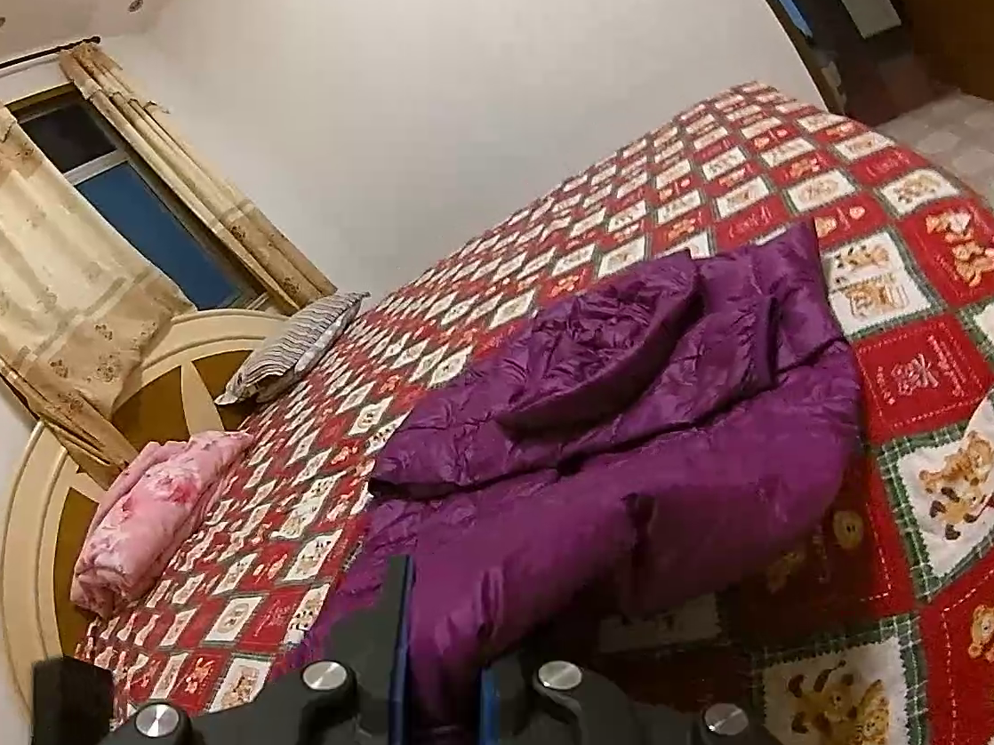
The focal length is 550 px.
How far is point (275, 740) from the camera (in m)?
0.063
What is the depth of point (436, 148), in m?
2.305
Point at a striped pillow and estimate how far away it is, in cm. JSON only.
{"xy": [296, 348], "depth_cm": 177.3}
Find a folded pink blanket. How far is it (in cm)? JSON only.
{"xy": [154, 517], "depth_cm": 113.2}
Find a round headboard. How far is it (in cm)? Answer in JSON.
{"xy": [38, 517], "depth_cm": 127.2}
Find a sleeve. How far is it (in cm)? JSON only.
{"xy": [607, 366], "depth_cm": 38.6}
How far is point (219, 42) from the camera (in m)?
2.175
